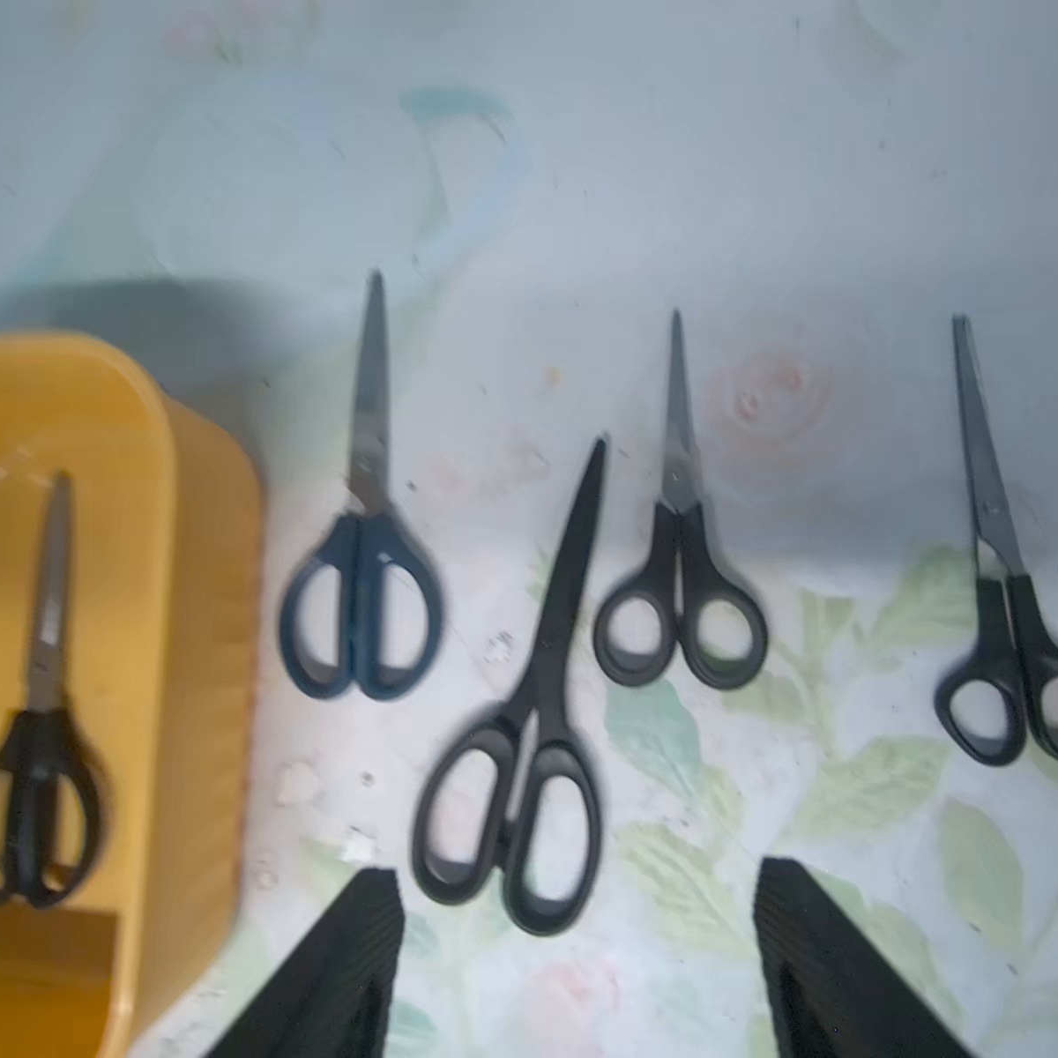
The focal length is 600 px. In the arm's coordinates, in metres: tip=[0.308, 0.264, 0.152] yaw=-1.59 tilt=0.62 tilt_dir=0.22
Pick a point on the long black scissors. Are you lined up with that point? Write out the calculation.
Long black scissors: at (544, 916)
Spot straight below the gripper: (619, 737)
Offset right in the image: about -0.029 m
Offset up in the image: about -0.063 m
Image right, in the arm's axes = (cos(yaw), sin(yaw)) = (cos(-1.59), sin(-1.59)) = (-0.019, -1.000)
Image up, in the arm's axes = (-sin(yaw), cos(yaw)) = (1.000, -0.019)
Move = offset right * image right + offset up * image up = -0.029 * (-0.019, -1.000) + (-0.063) * (1.000, -0.019) = (-0.062, 0.030) m
Goal = tip + move = (0.308, 0.264) + (-0.062, 0.030) = (0.246, 0.294) m
Distance to move = sqrt((-0.062)^2 + 0.030^2) = 0.069 m
Lined up (within 0.02 m)? 0.069 >= 0.02, so no
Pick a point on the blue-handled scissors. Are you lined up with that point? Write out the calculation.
Blue-handled scissors: at (368, 541)
Spot straight below the gripper: (619, 737)
Offset right in the image: about -0.102 m
Offset up in the image: about 0.070 m
Image right, in the arm's axes = (cos(yaw), sin(yaw)) = (cos(-1.59), sin(-1.59)) = (-0.019, -1.000)
Image up, in the arm's axes = (-sin(yaw), cos(yaw)) = (1.000, -0.019)
Move = offset right * image right + offset up * image up = -0.102 * (-0.019, -1.000) + 0.070 * (1.000, -0.019) = (0.072, 0.101) m
Goal = tip + move = (0.308, 0.264) + (0.072, 0.101) = (0.380, 0.365) m
Distance to move = sqrt(0.072^2 + 0.101^2) = 0.124 m
Lined up (within 0.02 m)? 0.124 >= 0.02, so no
